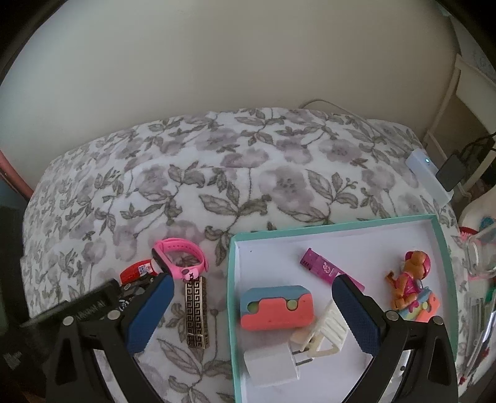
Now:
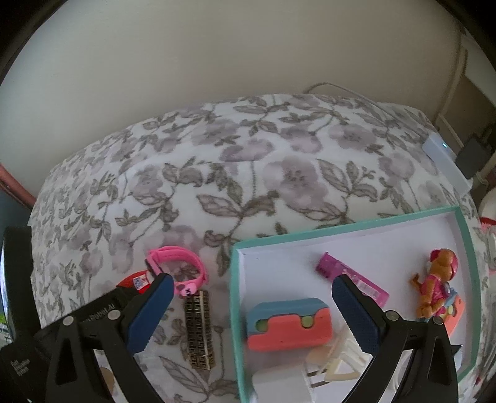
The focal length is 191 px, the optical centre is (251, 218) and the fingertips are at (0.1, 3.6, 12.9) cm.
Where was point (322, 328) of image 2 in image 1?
[305, 311]
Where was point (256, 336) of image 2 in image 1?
[248, 316]
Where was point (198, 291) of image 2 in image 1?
[198, 277]
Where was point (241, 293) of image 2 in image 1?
[236, 279]
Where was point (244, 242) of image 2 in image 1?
[240, 235]
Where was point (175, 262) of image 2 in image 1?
[178, 252]
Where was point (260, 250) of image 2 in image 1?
[254, 243]
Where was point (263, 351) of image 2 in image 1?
[254, 329]
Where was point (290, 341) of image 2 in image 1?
[277, 321]
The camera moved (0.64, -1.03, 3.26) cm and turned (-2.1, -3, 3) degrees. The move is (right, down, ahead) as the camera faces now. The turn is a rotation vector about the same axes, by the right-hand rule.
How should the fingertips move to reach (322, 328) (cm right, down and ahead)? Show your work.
Match in image 1: (305, 311)
Lens distortion: too large to triangulate
Depth ~ 12.7 cm
Right of the camera ~ 5.7 cm
Down from the camera ~ 8.8 cm
From the fingertips = (right, down, depth) - fingertips = (5.7, 8.8, 12.7) - (0.1, 3.6, 12.9) = (5.6, 5.2, -0.2) cm
If I closed now, would that point be between the fingertips? no
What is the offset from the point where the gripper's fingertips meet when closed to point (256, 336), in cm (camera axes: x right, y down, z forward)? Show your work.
Match in image 1: (248, 316)
Lens distortion: too large to triangulate
Depth ~ 13.3 cm
Right of the camera ~ 0.4 cm
Down from the camera ~ 9.5 cm
From the fingertips = (right, down, depth) - fingertips = (0.4, 9.5, 13.3) - (0.1, 3.6, 12.9) = (0.3, 5.9, 0.4) cm
If I closed now, would that point be between the fingertips? no
